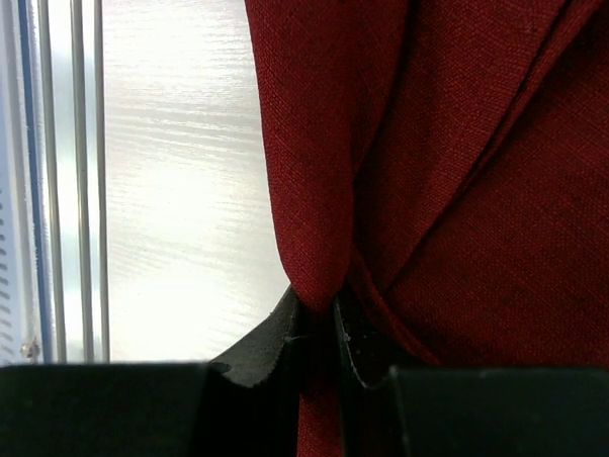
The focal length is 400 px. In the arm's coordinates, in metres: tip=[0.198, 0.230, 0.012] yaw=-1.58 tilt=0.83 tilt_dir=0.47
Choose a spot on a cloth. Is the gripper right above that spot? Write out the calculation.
Cloth: at (457, 142)
Where the gripper would land: (326, 293)
Error right in the image ≈ 0.049 m
Error up in the image ≈ 0.054 m
Image right, in the arm's axes = (cos(yaw), sin(yaw)) = (cos(-1.58), sin(-1.58)) = (-0.009, -1.000)
Image up, in the arm's axes = (-sin(yaw), cos(yaw)) = (1.000, -0.009)
Move = error right × image right + error up × image up = 0.049 × (-0.009, -1.000) + 0.054 × (1.000, -0.009) = (0.054, -0.049) m
Target = tip + move = (0.198, 0.230) + (0.054, -0.049) = (0.252, 0.181) m
Length of the move = √(0.054² + (-0.049)²) = 0.073 m
Lined up (within 0.02 m)? 0.073 ≥ 0.02, so no
